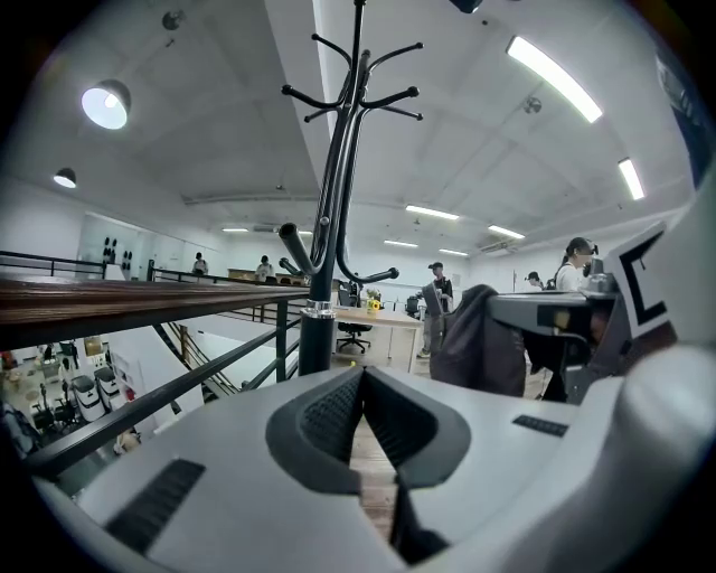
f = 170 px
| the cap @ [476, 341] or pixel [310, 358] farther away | pixel [310, 358] |
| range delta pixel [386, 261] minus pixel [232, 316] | 2.11 m |
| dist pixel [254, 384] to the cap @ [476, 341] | 0.83 m |
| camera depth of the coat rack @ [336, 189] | 0.23 m |
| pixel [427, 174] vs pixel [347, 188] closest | pixel [347, 188] |
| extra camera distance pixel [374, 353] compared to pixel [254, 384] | 2.07 m |
